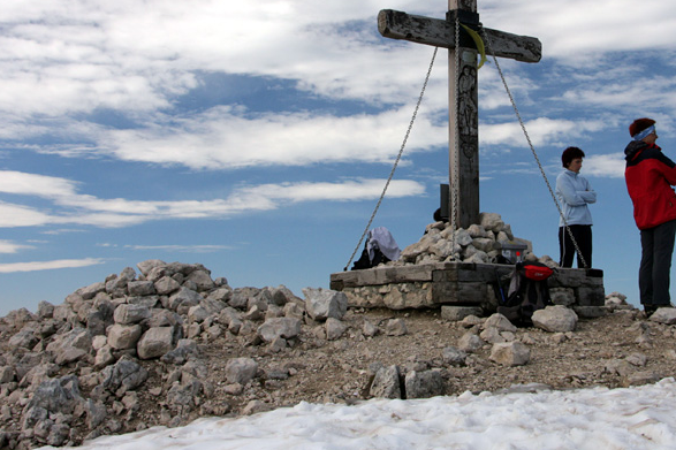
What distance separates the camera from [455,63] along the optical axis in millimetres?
9353

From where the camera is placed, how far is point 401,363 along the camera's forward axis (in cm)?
601

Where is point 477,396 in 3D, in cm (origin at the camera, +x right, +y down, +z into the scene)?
(103, 126, 523)

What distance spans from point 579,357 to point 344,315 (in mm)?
2450

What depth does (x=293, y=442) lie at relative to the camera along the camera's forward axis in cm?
409

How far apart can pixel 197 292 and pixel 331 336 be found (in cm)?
164

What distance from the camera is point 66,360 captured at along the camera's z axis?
6.23 metres

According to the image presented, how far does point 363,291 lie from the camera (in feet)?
29.1

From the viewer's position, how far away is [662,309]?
7.94 meters

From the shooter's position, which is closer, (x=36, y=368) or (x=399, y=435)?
(x=399, y=435)

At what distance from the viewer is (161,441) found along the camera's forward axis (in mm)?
4848

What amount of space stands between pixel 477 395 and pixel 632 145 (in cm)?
440

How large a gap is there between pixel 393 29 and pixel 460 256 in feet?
9.93

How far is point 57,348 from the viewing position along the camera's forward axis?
21.3ft

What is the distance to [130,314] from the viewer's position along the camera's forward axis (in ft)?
21.6

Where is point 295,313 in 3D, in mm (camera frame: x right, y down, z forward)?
(-437, 923, 7513)

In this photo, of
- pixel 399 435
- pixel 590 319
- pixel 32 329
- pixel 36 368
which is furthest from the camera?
pixel 590 319

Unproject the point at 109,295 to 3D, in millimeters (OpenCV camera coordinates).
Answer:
(-2354, 720, 7559)

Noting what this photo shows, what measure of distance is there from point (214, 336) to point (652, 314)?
4973 millimetres

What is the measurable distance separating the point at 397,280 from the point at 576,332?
2119 millimetres

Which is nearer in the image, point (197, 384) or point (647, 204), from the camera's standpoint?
point (197, 384)

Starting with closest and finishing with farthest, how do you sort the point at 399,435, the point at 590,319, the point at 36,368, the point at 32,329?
the point at 399,435, the point at 36,368, the point at 32,329, the point at 590,319

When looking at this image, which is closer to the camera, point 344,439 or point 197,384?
point 344,439
